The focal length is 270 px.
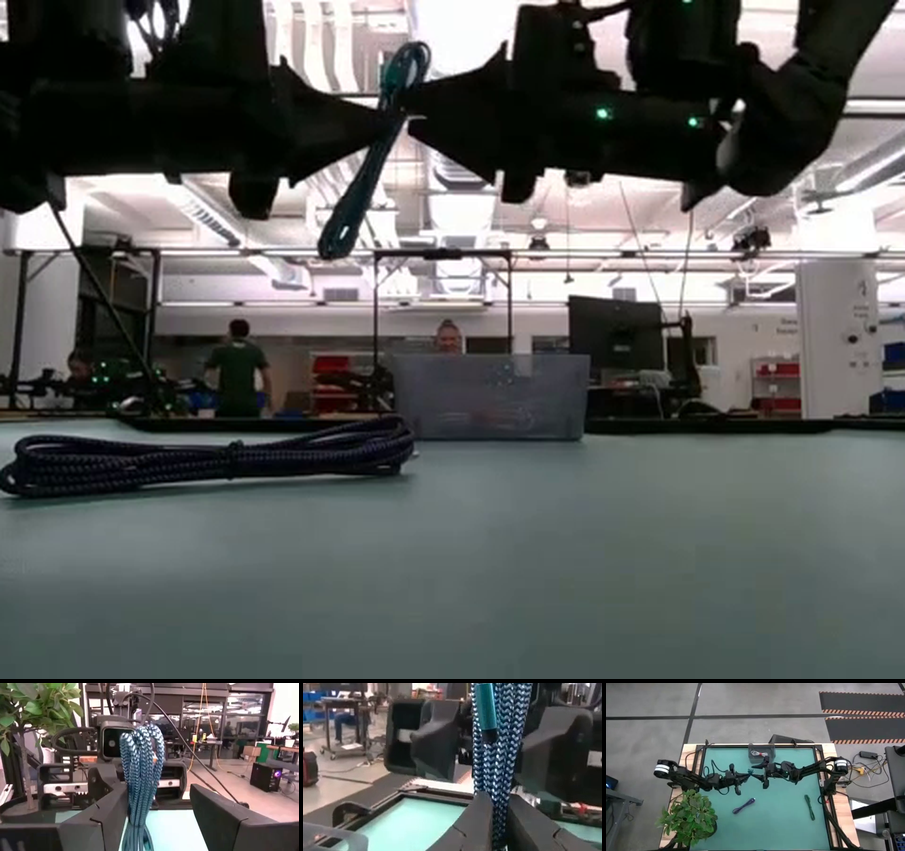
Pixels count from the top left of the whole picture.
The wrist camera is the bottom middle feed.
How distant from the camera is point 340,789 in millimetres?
2829

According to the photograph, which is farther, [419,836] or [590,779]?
[419,836]

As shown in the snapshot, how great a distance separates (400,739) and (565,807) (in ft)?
1.755

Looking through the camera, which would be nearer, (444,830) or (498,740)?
(498,740)

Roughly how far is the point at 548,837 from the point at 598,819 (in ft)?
1.949

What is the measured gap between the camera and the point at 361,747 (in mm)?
3913

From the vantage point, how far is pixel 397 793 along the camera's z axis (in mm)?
723

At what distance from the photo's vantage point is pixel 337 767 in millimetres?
3528

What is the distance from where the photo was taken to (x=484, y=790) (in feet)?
0.338

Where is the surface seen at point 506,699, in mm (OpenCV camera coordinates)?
(21, -26, 101)

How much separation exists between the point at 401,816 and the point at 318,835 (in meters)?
0.215

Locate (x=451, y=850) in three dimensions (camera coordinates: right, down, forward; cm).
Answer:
(0.0, 1.9, 6.2)

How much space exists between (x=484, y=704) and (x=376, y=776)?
3.252m

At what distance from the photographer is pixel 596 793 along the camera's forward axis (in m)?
0.155

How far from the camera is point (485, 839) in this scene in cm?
6.8

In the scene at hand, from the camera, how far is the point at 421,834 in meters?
0.553
